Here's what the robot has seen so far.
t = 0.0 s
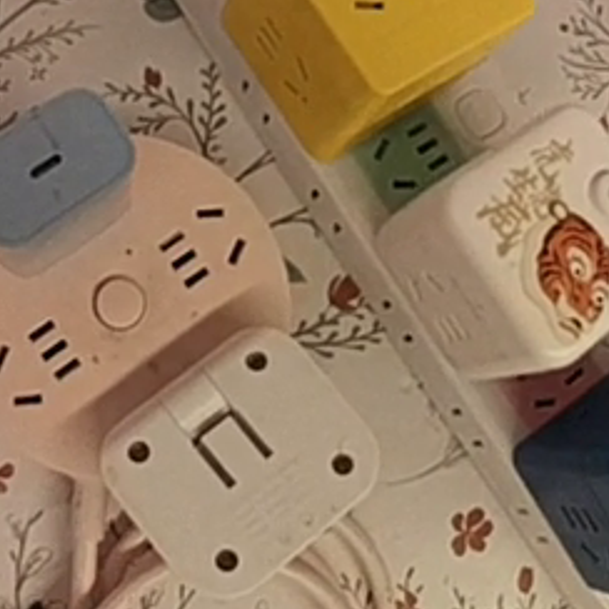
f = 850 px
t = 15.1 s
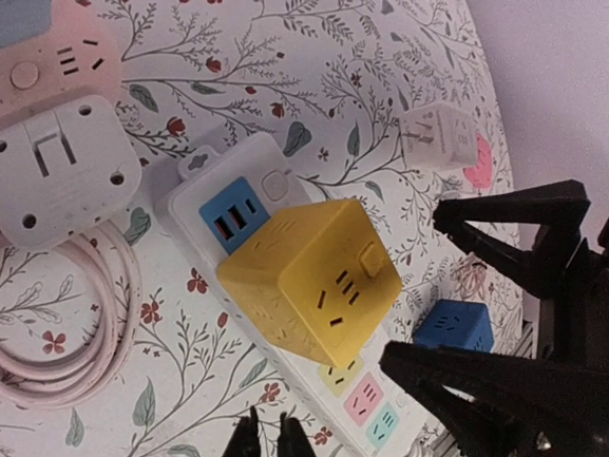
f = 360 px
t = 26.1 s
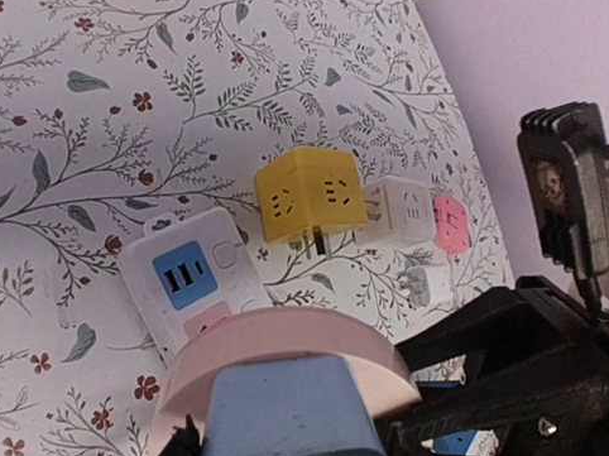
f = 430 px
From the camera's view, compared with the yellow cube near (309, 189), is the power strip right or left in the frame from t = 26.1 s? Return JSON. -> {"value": "left"}
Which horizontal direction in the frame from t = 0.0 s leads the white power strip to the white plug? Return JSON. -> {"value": "left"}
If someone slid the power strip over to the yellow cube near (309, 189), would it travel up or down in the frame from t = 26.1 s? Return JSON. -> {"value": "up"}
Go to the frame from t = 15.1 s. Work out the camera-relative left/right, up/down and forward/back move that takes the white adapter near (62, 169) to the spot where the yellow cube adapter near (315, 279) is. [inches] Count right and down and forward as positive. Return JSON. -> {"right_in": 4, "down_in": 2, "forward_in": 1}
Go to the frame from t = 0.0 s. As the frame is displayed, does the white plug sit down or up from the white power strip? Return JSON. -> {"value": "down"}
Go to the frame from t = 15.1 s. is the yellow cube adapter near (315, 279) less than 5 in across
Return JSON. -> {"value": true}
